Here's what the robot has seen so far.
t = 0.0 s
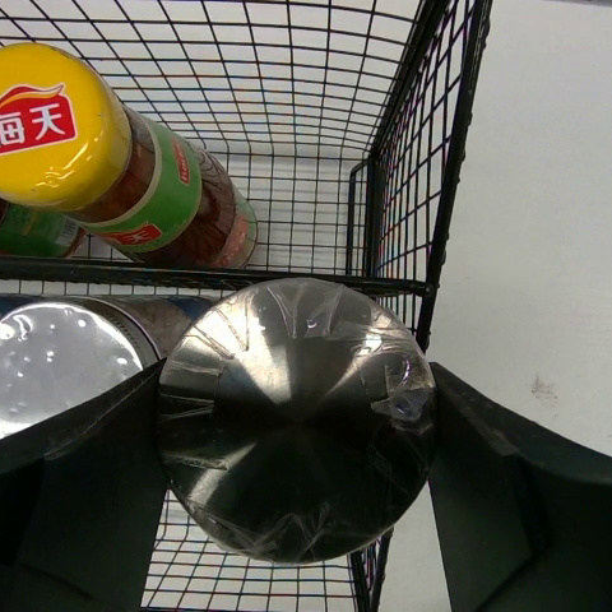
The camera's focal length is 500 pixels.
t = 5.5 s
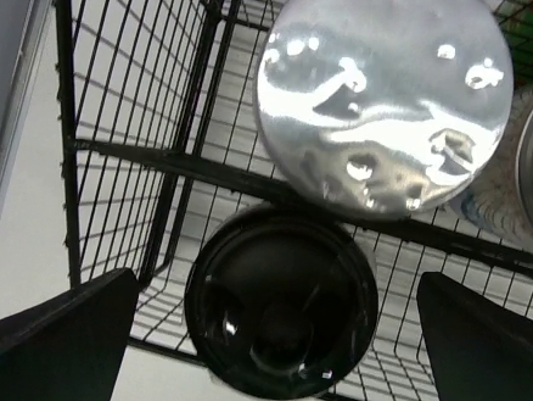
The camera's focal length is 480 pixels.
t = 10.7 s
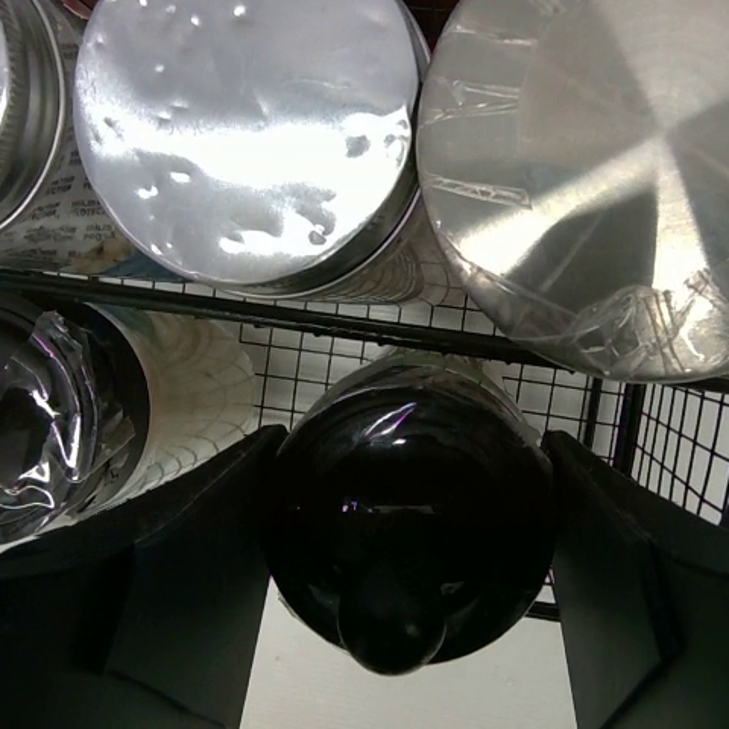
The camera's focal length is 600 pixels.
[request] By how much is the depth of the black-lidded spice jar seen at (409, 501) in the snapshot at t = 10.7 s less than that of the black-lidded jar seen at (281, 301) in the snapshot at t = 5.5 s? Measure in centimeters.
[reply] 4.0 centimetres
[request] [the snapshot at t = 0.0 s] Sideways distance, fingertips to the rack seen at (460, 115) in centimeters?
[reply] 3.8 centimetres to the right
